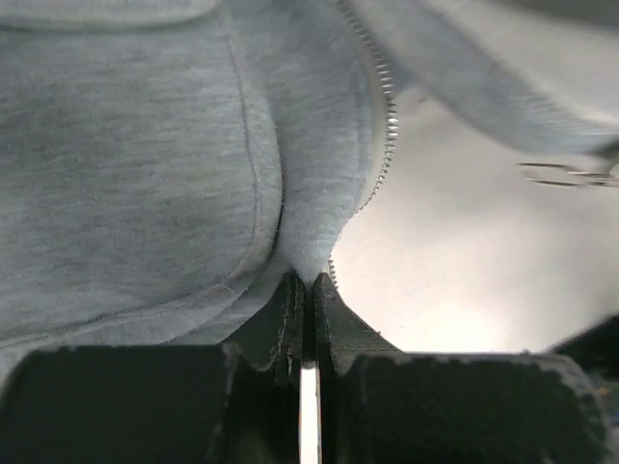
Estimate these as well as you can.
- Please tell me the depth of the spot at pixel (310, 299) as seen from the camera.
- 112 mm
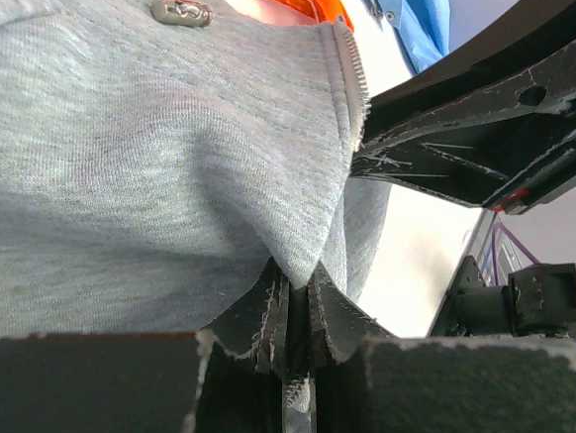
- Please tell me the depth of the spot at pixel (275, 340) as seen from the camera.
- 91 mm
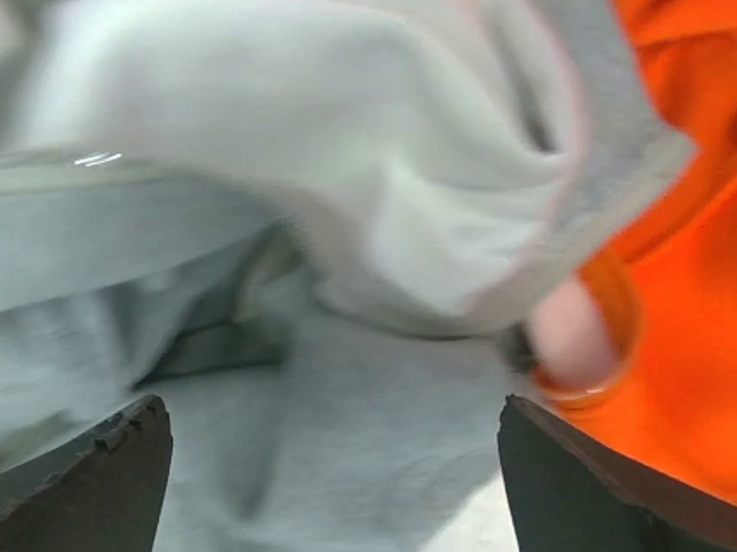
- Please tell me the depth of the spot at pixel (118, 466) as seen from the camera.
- 110 mm
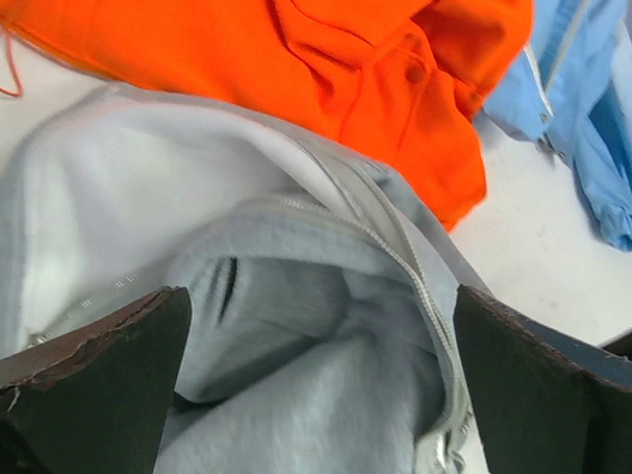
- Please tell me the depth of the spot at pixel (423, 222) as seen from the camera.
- 431 mm
